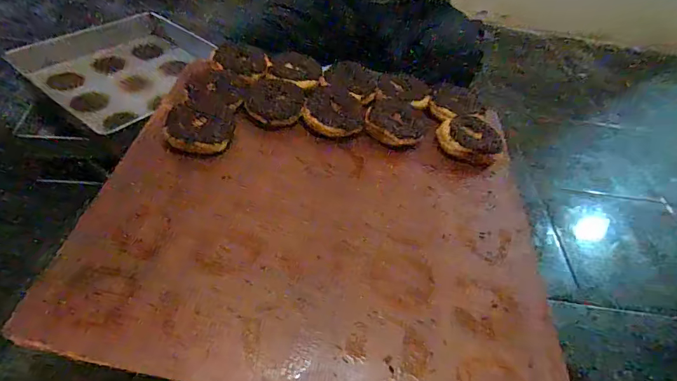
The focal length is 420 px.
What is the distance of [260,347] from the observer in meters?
0.429

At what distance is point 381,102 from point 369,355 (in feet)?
1.425

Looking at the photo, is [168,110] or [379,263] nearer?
[379,263]

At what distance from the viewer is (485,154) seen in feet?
2.212

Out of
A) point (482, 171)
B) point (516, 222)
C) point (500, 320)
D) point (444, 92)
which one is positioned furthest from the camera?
point (444, 92)

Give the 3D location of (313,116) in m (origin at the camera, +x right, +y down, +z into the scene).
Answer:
(-0.041, -0.122, 0.680)

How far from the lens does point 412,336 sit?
462 millimetres

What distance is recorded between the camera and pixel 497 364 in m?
0.457

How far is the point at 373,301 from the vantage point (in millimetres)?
475

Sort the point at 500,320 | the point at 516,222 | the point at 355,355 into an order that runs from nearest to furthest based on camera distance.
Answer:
the point at 355,355, the point at 500,320, the point at 516,222

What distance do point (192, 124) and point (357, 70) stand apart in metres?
0.326

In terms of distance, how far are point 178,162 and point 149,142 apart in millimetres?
49

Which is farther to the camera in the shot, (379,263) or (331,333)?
(379,263)

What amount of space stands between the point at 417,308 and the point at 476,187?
244mm

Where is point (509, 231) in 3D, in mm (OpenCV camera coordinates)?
(236, 56, 592)

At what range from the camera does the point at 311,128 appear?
2.208ft

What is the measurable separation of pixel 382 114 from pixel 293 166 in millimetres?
182

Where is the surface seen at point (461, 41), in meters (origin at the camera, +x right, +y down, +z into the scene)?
(0.248, -0.303, 0.855)

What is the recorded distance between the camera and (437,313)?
48.4 cm

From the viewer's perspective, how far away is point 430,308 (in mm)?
485

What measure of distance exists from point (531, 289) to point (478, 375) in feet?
0.460

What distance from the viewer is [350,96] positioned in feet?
2.377

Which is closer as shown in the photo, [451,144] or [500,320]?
[500,320]
